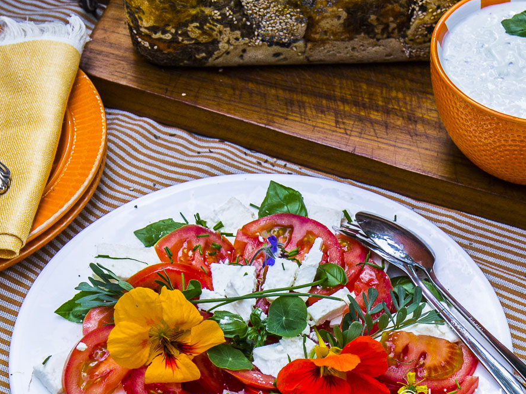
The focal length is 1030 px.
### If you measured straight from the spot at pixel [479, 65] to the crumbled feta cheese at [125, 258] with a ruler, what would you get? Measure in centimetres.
25.1 cm

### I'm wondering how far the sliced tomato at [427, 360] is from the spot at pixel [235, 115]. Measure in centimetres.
23.6 cm

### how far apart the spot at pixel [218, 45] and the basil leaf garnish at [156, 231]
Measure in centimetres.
17.1 cm

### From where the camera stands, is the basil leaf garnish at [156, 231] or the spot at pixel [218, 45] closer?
the basil leaf garnish at [156, 231]

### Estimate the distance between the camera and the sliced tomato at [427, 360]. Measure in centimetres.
57.2 cm

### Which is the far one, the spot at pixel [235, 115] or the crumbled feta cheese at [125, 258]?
the spot at pixel [235, 115]

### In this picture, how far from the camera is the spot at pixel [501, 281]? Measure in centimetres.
65.4 cm

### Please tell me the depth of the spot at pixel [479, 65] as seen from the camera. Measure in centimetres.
65.0 cm

